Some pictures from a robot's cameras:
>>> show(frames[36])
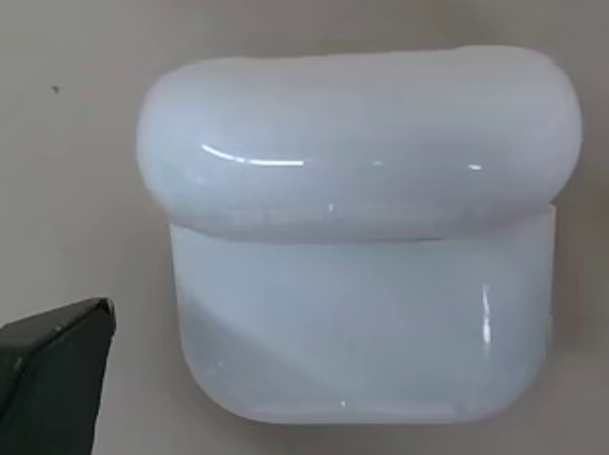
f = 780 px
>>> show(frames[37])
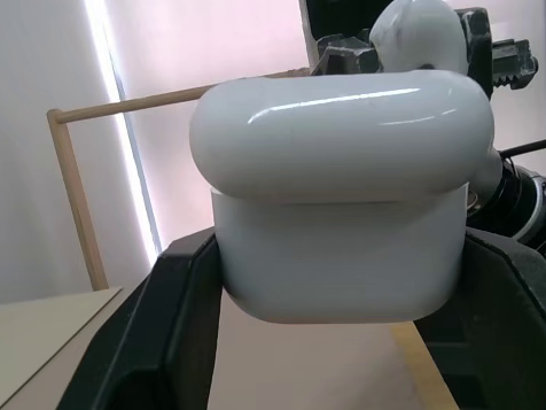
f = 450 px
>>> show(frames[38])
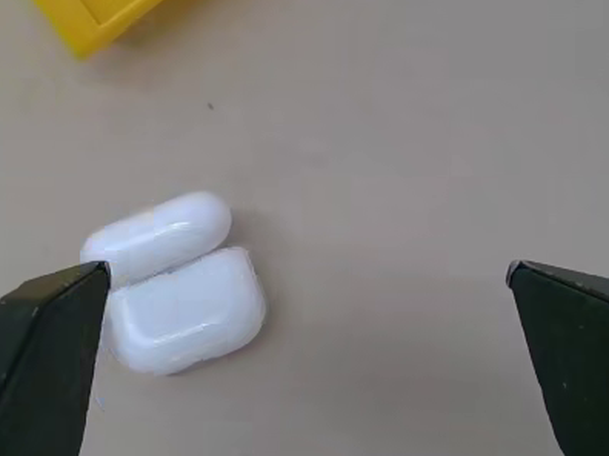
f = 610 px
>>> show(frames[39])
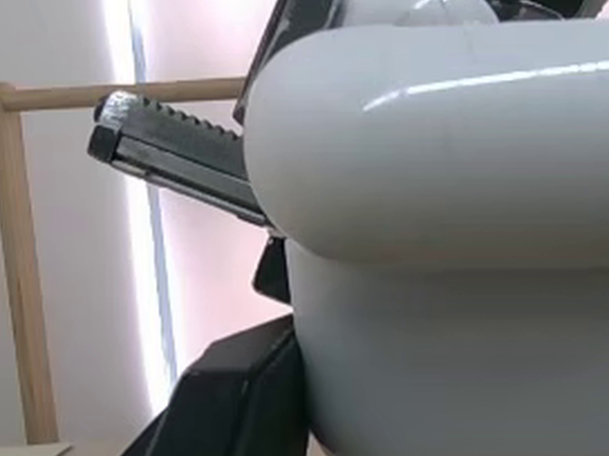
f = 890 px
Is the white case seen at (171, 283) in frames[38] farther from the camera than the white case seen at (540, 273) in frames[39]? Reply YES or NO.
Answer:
YES
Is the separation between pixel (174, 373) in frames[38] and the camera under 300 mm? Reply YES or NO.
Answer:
YES
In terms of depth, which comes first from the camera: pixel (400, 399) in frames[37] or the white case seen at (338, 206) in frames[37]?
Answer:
the white case seen at (338, 206) in frames[37]
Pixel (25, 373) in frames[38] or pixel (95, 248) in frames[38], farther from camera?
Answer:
pixel (95, 248) in frames[38]
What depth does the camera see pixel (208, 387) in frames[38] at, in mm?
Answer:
around 189 mm
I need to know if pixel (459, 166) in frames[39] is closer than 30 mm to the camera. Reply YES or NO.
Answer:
NO
